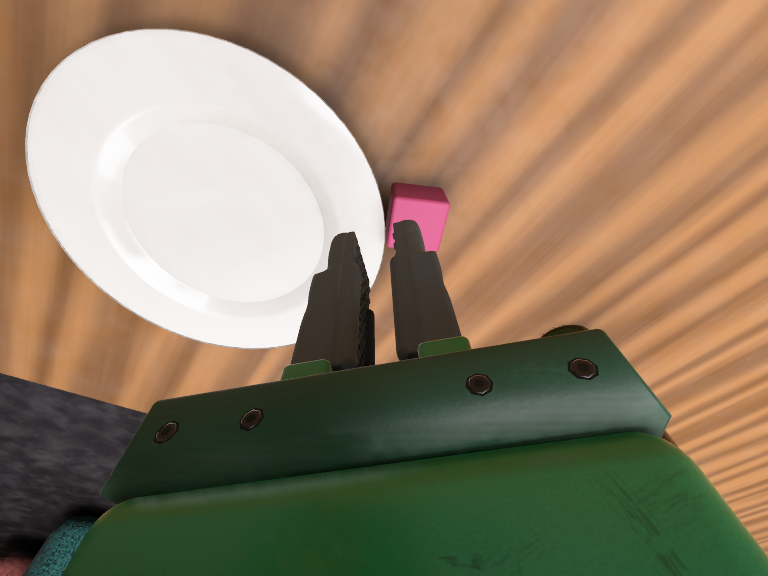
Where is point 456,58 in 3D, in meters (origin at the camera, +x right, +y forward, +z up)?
(0.047, 0.219, 0.149)

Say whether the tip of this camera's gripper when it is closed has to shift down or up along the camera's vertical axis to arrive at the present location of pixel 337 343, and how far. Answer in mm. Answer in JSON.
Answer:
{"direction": "down", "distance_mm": 30}

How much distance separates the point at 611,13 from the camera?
20.8 centimetres

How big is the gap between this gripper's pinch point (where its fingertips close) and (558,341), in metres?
0.099

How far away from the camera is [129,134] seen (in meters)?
0.231

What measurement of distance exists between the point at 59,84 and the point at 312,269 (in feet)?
0.651

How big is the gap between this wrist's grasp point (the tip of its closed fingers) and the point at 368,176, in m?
0.114

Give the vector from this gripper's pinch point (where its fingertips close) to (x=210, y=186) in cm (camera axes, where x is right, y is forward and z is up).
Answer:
(-13.1, 10.6, 6.2)

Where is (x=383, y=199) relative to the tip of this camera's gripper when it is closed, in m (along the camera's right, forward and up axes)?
(0.001, 0.121, 0.056)

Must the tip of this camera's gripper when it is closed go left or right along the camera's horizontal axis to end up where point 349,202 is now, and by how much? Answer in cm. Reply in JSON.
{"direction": "left", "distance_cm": 2.5}

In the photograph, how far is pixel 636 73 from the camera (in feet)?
0.744

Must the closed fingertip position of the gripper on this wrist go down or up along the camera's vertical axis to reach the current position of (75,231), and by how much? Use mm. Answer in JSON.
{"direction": "up", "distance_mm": 29}

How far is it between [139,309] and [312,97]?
0.817ft

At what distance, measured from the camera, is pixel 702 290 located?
1.116 ft

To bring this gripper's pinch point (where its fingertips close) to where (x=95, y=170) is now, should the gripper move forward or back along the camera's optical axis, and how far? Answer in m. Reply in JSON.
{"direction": "forward", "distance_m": 0.088}

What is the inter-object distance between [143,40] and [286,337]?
9.60 inches

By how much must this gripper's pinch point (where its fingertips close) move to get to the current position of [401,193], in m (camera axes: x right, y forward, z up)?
(0.014, 0.092, 0.053)

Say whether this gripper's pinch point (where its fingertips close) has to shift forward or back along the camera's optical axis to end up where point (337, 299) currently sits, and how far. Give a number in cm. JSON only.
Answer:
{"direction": "back", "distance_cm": 4.6}

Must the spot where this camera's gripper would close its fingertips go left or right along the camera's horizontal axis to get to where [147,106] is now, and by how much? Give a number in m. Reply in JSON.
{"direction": "left", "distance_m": 0.151}

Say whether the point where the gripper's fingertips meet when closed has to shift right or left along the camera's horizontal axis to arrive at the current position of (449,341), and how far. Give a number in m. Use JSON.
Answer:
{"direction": "right", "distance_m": 0.017}
